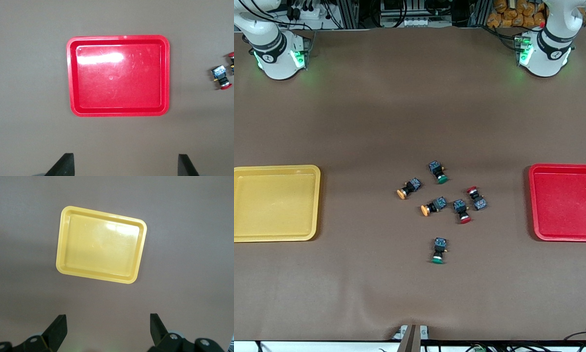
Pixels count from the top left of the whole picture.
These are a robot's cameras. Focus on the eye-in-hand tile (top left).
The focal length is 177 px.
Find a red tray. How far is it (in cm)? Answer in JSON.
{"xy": [118, 76], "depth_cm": 60.8}
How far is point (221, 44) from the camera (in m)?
0.59
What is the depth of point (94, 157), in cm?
65.9
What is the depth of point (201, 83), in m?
0.61
